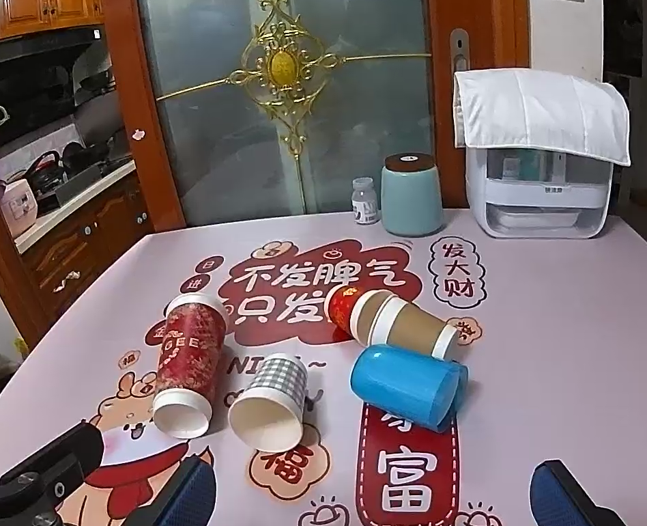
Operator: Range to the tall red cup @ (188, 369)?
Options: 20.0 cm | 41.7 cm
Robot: 41.7 cm
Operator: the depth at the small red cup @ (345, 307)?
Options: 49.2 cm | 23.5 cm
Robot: 49.2 cm
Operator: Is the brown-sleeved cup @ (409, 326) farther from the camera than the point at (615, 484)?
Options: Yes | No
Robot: Yes
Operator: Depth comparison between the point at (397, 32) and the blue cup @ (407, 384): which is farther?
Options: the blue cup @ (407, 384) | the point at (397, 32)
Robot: the point at (397, 32)
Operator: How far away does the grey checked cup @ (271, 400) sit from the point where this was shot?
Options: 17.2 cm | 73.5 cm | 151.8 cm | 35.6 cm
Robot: 35.6 cm
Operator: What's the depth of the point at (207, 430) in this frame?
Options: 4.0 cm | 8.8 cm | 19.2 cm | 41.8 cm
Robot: 41.8 cm
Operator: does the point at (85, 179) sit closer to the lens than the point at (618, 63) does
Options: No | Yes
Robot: Yes
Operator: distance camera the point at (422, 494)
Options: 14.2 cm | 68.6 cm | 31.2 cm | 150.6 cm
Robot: 31.2 cm
